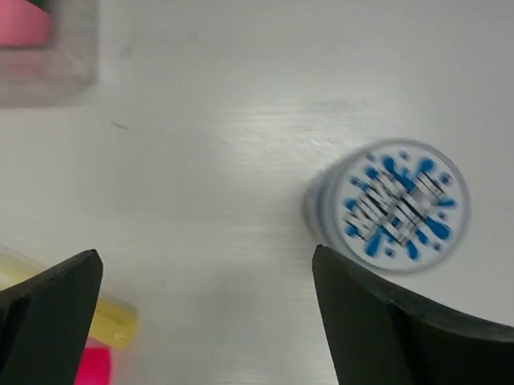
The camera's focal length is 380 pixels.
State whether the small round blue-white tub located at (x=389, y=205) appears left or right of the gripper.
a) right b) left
a) right
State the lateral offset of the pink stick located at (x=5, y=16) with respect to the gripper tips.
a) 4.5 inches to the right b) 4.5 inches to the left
b) 4.5 inches to the left
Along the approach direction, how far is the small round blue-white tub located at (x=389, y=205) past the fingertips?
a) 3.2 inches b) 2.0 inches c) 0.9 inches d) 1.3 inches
d) 1.3 inches
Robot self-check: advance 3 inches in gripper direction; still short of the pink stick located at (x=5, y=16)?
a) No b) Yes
b) Yes
